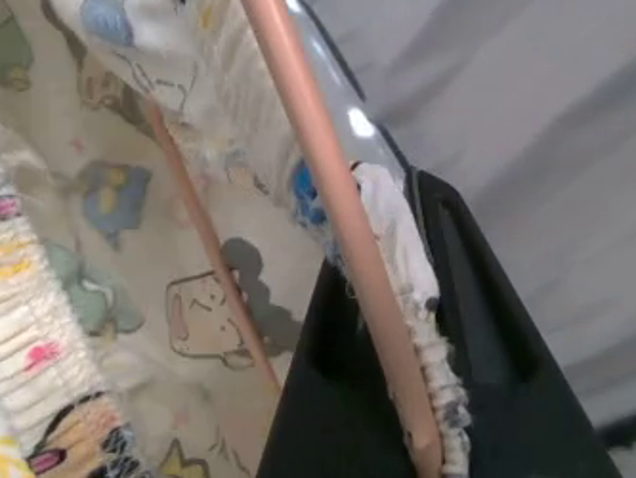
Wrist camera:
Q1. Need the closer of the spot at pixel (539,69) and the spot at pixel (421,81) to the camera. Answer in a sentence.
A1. Pretty sure it's the spot at pixel (539,69).

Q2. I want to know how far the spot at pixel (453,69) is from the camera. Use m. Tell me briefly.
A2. Depth: 1.54 m.

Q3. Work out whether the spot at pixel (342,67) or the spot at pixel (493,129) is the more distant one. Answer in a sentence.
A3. The more distant is the spot at pixel (342,67).

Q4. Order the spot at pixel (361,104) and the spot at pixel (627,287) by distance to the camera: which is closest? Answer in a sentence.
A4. The closer one is the spot at pixel (627,287).

